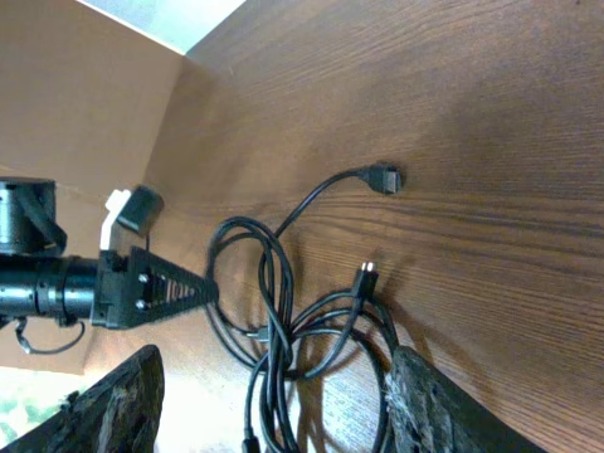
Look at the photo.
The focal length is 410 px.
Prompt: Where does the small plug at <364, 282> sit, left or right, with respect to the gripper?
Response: right

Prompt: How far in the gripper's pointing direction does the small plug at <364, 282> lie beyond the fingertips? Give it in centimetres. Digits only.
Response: 18.0

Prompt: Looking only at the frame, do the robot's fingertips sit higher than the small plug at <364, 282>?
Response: no

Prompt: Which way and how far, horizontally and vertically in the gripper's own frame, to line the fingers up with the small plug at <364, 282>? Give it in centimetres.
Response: right 6.2, down 8.9

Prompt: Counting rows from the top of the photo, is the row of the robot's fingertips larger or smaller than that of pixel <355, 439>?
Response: smaller

